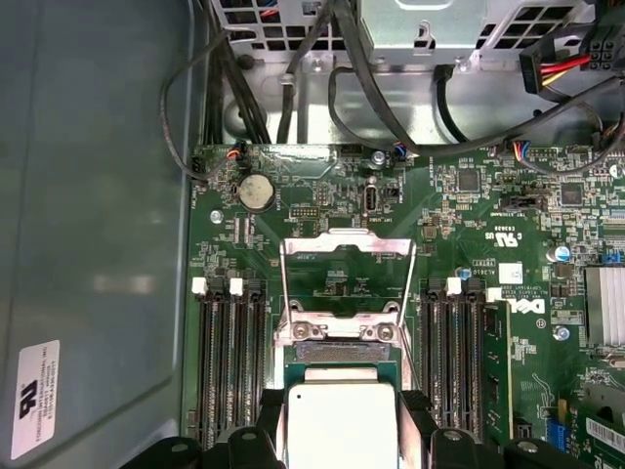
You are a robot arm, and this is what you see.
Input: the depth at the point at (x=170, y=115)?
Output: Roughly 8.1 inches.
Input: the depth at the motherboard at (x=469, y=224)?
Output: Roughly 8.7 inches.
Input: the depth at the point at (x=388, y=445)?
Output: Roughly 5.6 inches.
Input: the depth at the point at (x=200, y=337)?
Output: Roughly 8.5 inches.
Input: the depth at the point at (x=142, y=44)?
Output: Roughly 6.8 inches.
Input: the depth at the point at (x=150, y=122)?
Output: Roughly 7.2 inches.
